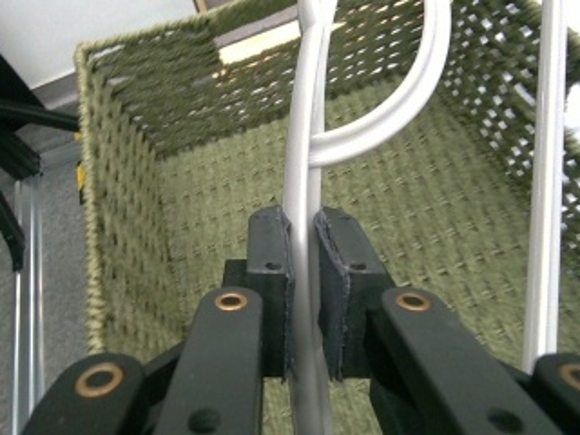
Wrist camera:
Question: Is the open basket at column 136, row 164 or is pixel column 8, row 120 the farther one from the camera?
Answer: Pixel column 8, row 120

Question: What's the spatial distance between pixel column 8, row 120 and the open basket at column 136, row 164? Report lengths in cm.
Answer: Approx. 112 centimeters

Question: depth from camera for pixel column 96, row 374
Report lengths in cm.
Answer: Approx. 6 centimeters

